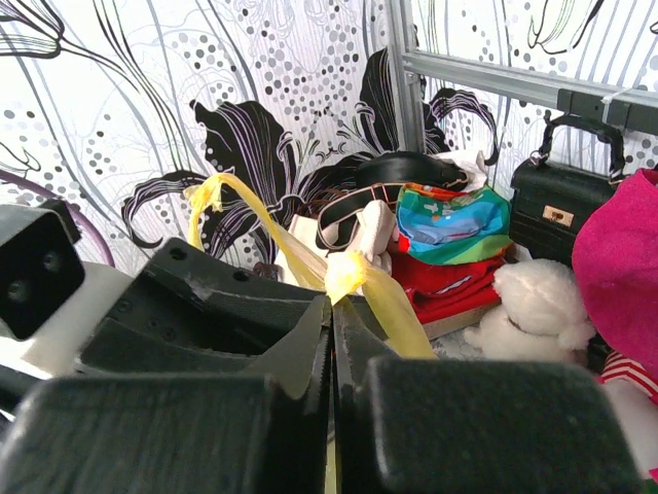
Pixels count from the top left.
Please report how much more distance separates the camera from the spot at pixel (193, 97) than from the spot at pixel (638, 272). Report lengths in mm. No need to be exact. 322 millimeters
